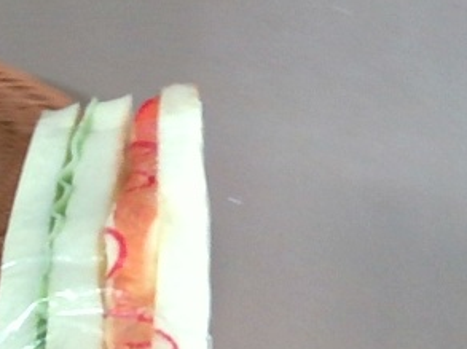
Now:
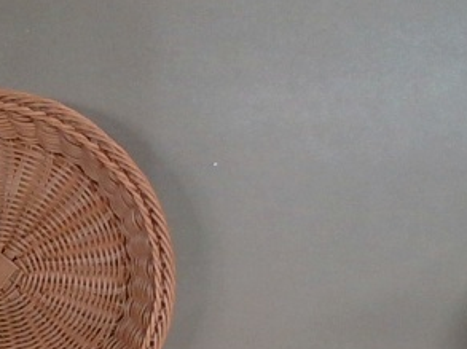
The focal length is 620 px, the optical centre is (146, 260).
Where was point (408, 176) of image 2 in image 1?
[459, 264]
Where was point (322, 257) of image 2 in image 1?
[335, 333]
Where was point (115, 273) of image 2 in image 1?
hidden
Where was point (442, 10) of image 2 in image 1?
out of view
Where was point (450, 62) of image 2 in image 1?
out of view
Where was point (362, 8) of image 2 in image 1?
[453, 54]
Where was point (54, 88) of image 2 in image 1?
[66, 72]
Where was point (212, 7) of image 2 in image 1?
[273, 14]
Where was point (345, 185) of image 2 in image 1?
[381, 258]
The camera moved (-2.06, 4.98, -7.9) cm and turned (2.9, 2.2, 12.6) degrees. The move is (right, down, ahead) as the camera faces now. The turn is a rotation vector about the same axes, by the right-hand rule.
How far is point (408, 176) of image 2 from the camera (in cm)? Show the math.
Same point in image 1: (459, 264)
Lens distortion: small
With the camera's turn undone = (459, 264) rotated by (-2.9, -2.2, -12.6) degrees = (426, 230)
Parallax in y = 230 - 176 = 54 px
Pixels from centre = 230 - 260 = -30 px
Depth = (focal length * move down - pixels from centre * move ahead) / parallax = (620 * 4.98 - (-30) * (-7.9)) / 54 = (3087.6 - 237) / 54 = 2850.6 / 54 = 52.8 cm
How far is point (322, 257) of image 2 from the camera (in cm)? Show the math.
Same point in image 1: (335, 333)
Lens distortion: small
With the camera's turn undone = (335, 333) rotated by (-2.9, -2.2, -12.6) degrees = (325, 323)
Parallax in y = 323 - 257 = 66 px
Pixels from centre = 323 - 260 = 63 px
Depth = (focal length * move down - pixels from centre * move ahead) / parallax = (620 * 4.98 - 63 * (-7.9)) / 66 = (3087.6 - (-497.7)) / 66 = 3585.3 / 66 = 54.3 cm
